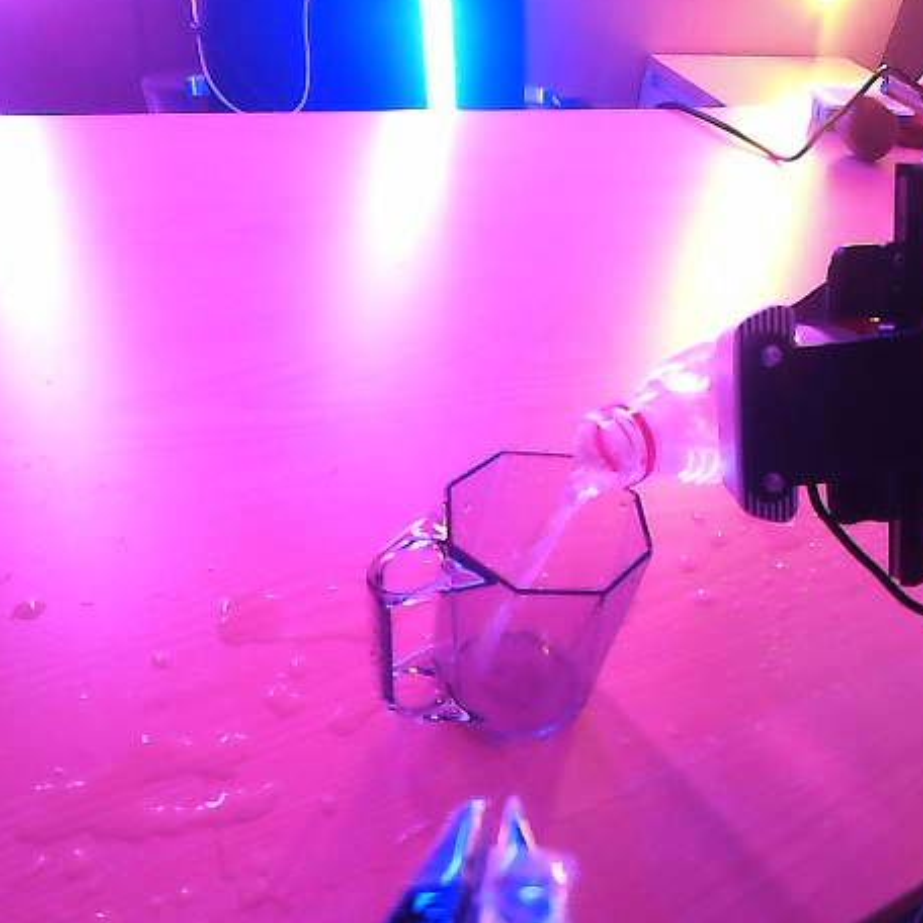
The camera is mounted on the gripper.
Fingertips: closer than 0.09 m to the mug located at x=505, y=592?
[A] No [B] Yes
A
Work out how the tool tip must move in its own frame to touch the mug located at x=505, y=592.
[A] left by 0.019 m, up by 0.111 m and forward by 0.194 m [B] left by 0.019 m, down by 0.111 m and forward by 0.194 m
B
